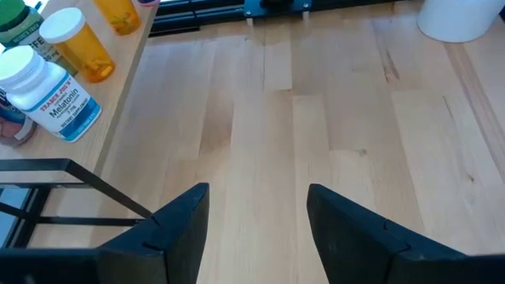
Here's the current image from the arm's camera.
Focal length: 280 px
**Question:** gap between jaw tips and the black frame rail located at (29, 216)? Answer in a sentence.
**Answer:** Measured at the fingertips, my distance to the black frame rail located at (29, 216) is 42.2 cm.

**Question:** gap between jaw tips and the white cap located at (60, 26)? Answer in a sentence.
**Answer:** Measured at the fingertips, my distance to the white cap located at (60, 26) is 27.0 cm.

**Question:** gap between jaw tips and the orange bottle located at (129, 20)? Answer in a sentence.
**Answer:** Measured at the fingertips, my distance to the orange bottle located at (129, 20) is 32.0 cm.

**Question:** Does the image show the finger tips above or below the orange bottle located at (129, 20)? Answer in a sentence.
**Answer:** In the image, the finger tips are below the orange bottle located at (129, 20).

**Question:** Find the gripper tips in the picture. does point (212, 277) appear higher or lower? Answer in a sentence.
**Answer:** In the picture, point (212, 277) appears lower than the gripper tips.

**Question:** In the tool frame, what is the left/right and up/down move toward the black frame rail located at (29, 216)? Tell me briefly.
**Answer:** Move the gripper 30.6 cm left and 16.8 cm down.

